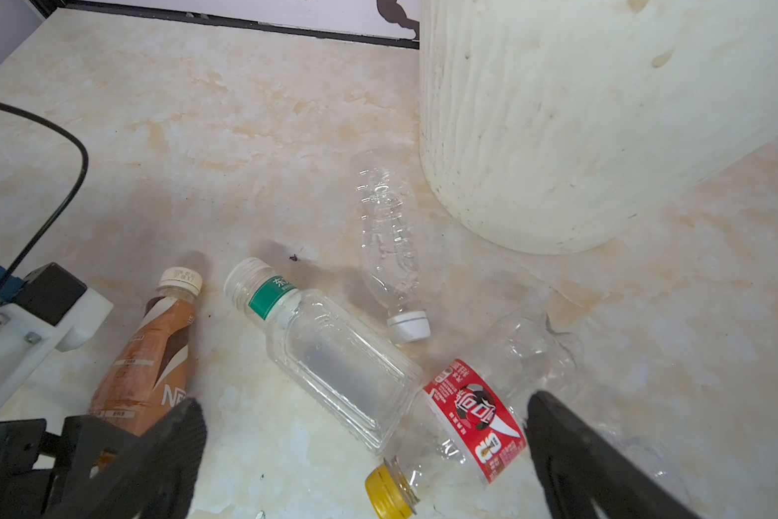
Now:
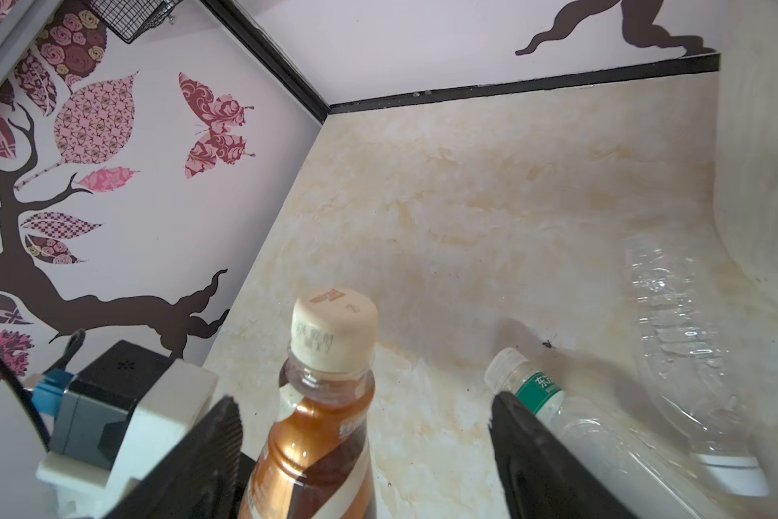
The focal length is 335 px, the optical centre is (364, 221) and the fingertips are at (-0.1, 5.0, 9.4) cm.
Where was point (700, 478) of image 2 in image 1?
[392, 335]
